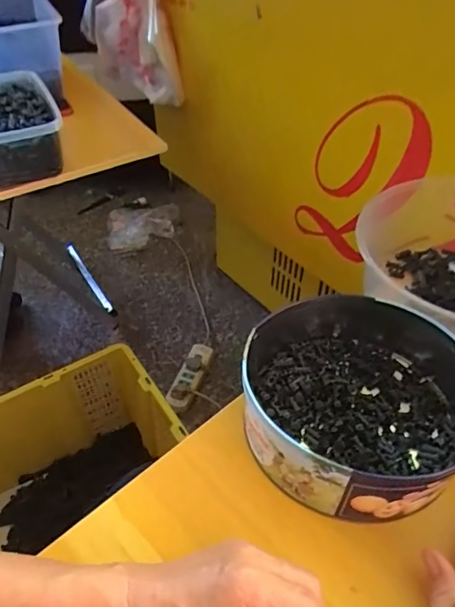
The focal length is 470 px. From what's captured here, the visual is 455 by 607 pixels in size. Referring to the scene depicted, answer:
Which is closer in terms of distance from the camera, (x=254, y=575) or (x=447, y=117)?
(x=254, y=575)

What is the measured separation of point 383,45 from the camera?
1089 mm

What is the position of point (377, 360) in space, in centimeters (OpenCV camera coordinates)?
(14.9, 5.9, 47.7)

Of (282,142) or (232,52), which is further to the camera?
(282,142)

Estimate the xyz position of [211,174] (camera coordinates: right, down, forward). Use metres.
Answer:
(-0.052, -0.378, 1.435)

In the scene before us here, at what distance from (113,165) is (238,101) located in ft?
1.73

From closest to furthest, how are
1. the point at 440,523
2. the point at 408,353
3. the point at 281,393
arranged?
the point at 440,523 < the point at 281,393 < the point at 408,353

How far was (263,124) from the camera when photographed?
1281 millimetres

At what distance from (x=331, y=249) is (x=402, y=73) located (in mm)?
418

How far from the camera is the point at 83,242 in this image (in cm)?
154.4

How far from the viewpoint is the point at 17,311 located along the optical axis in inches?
48.08

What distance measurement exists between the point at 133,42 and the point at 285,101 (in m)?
0.39

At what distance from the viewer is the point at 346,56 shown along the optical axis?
111.9cm

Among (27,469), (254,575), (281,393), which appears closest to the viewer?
(254,575)

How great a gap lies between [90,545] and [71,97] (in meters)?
0.87

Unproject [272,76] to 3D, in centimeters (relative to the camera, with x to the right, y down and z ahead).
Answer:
(10.1, -52.3, 115.2)

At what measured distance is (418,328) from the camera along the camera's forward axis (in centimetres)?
51.2

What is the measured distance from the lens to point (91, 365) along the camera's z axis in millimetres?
862

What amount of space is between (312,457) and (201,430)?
0.12 metres

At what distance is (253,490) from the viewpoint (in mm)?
387

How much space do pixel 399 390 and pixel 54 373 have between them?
1.973 feet

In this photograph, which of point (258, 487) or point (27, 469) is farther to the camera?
point (27, 469)

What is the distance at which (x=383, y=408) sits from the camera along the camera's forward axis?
1.421ft
